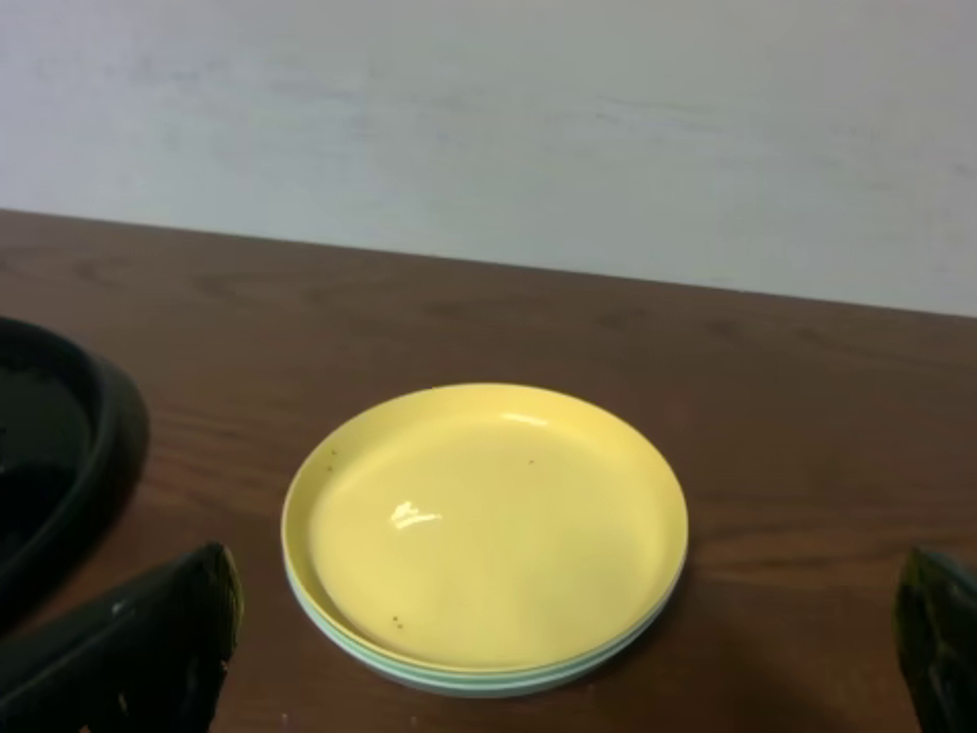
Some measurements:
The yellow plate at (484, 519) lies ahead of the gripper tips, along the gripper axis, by 19cm.
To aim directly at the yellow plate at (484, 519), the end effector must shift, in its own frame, down.
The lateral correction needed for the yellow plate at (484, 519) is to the left.
